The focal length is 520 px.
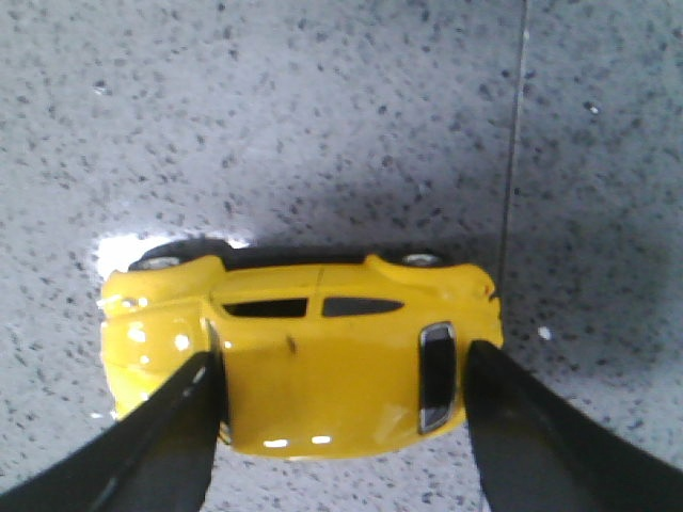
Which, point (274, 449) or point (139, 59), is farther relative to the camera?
point (139, 59)

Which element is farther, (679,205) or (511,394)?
(679,205)

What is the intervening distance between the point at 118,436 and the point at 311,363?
0.137ft

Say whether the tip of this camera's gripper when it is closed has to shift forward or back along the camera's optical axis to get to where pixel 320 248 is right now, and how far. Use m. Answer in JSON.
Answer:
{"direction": "forward", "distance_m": 0.031}

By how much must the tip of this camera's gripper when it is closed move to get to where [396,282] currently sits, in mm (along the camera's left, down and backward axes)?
(-11, -23, -9)

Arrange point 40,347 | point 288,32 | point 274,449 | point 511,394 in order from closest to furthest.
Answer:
point 511,394, point 274,449, point 288,32, point 40,347

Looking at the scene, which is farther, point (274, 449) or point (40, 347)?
point (40, 347)

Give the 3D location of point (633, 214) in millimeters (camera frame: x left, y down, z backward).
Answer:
(-79, -8, -142)

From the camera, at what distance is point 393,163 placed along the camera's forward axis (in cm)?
14.2

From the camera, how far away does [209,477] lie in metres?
0.103

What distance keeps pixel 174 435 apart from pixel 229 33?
0.099m

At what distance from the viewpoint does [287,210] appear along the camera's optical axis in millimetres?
145

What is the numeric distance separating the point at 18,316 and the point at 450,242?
0.126 meters

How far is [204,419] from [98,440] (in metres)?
0.023

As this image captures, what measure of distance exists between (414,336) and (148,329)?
0.062 meters

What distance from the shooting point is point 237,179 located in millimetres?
144

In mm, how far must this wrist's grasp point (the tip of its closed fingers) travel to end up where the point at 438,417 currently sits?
21

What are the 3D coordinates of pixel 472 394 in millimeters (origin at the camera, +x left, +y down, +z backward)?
(-28, 31, -110)

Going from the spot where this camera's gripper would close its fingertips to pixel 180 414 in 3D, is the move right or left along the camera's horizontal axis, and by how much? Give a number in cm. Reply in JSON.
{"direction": "left", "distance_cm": 2.9}

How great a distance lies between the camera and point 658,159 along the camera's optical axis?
139 millimetres

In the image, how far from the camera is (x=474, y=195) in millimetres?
143

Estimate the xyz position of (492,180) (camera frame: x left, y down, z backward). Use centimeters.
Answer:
(-4.2, -1.7, -14.2)

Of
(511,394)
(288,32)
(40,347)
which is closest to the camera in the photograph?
(511,394)

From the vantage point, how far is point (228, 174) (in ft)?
0.472

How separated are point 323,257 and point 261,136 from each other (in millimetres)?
37

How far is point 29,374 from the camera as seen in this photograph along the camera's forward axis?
0.158 m

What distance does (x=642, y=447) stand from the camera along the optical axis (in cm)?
15.6
